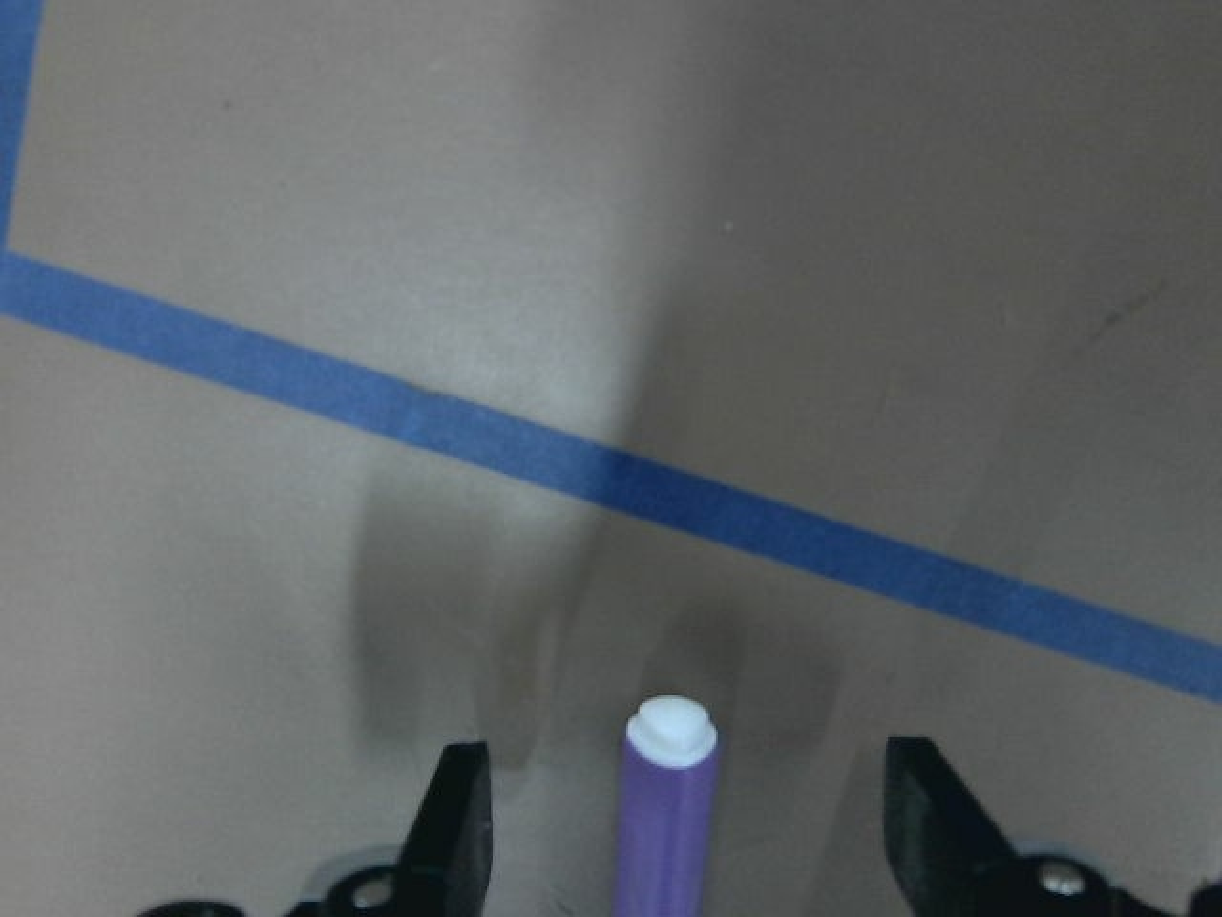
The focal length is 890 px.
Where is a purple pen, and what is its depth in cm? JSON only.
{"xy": [669, 778], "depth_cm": 14.7}
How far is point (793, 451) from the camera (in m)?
0.144
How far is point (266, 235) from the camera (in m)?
0.136
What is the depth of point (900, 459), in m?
0.144
